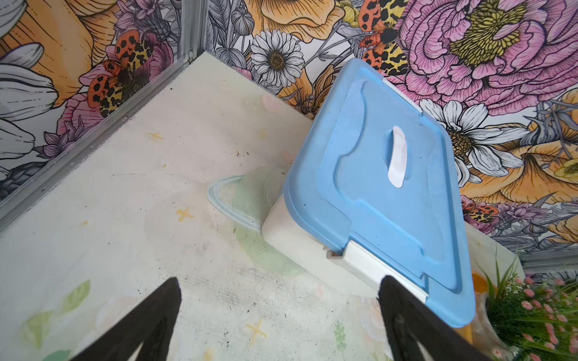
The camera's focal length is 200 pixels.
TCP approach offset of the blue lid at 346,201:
10.9 centimetres.
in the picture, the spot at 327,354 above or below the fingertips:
Below.
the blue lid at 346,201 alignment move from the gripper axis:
Right 6.4 centimetres and down 2.7 centimetres.
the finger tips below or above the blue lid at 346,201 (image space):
Below.
